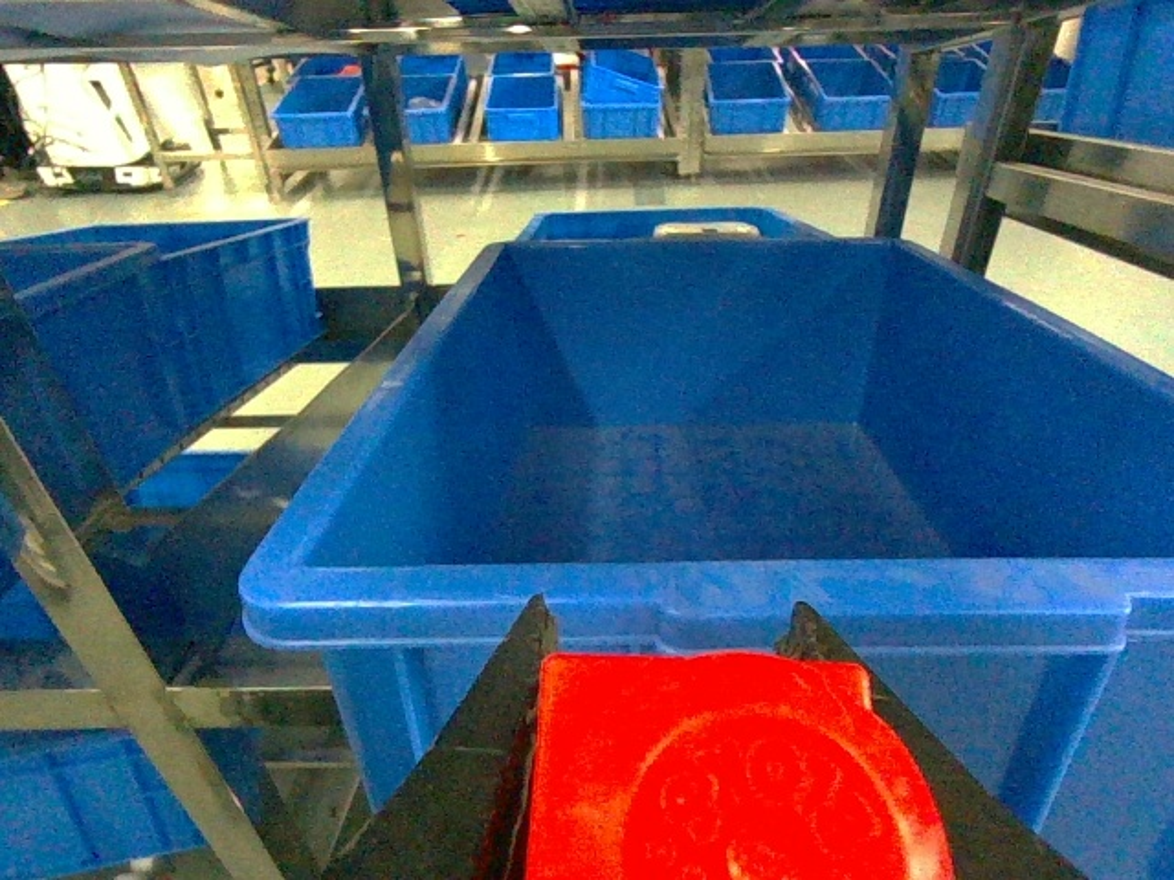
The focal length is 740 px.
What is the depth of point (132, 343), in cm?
62.7
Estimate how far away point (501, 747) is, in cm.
6.6
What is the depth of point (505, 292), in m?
0.58
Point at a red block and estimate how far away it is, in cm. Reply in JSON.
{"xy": [725, 772], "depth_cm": 6.1}
